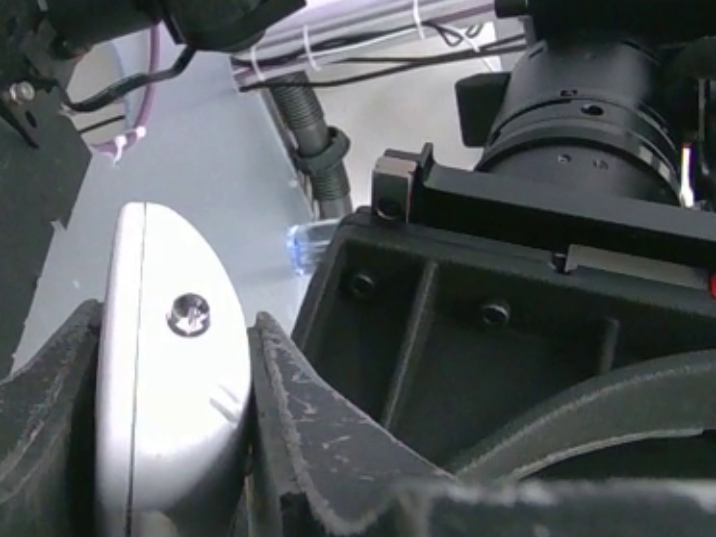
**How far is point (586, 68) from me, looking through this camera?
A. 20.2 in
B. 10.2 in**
B

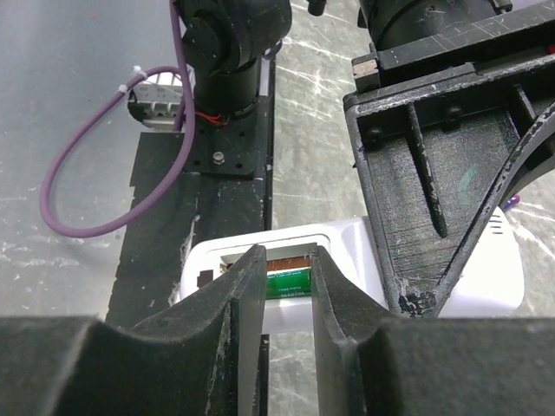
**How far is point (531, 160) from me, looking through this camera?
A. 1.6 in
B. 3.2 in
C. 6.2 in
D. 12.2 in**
C

